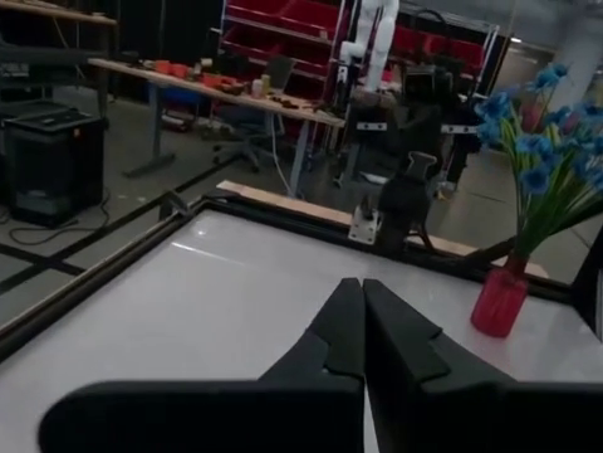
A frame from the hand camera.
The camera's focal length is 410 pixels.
Say the depth of the red vase at (501, 300). Use cm. Answer in JSON. Answer: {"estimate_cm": 57.4}
how far away is the spot at pixel (86, 229) from the camera in this shot
Use cm. Answer in JSON. Answer: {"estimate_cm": 243.4}
In three-dimensional space, how far apart are the red vase at (501, 300) and the spot at pixel (494, 340) in cm? Answer in JSON. Answer: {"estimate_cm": 6.3}
